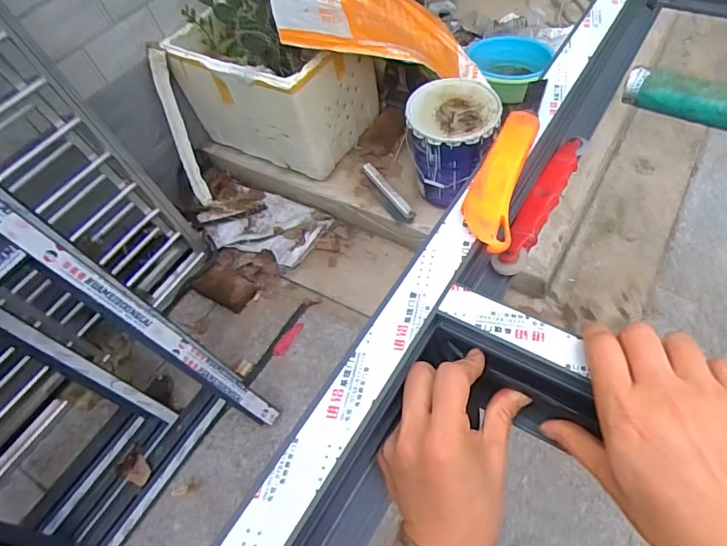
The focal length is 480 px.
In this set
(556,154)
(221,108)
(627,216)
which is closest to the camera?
(556,154)

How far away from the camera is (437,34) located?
5.811 feet

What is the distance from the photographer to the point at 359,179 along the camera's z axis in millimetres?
1795

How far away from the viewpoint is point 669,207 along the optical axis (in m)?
1.630

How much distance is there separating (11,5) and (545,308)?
164.8cm

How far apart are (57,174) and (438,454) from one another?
1396mm

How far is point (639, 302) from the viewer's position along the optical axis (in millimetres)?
1459

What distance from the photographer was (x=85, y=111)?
144.4 cm

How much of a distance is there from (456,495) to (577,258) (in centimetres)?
145.8

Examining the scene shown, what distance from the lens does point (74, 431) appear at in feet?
5.006

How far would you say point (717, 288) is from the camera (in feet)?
4.682

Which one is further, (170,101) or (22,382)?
(170,101)

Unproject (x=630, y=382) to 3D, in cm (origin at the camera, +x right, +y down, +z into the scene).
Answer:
(15.2, 6.2, 25.5)

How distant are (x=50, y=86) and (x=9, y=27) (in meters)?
0.143

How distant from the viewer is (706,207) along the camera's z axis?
160.4 cm

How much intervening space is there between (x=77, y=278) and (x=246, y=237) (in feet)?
2.749

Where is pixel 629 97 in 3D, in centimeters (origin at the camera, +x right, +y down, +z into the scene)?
(34.4, -22.8, 57.9)

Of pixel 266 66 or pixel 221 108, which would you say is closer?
pixel 266 66

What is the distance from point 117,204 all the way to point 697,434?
1.611 meters

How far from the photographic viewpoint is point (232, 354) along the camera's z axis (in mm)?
1597

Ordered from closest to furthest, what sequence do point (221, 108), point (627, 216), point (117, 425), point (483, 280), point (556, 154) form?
point (483, 280) → point (556, 154) → point (117, 425) → point (627, 216) → point (221, 108)

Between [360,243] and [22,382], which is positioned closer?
[22,382]

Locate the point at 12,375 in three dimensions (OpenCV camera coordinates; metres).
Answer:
(-0.950, 0.281, 1.455)
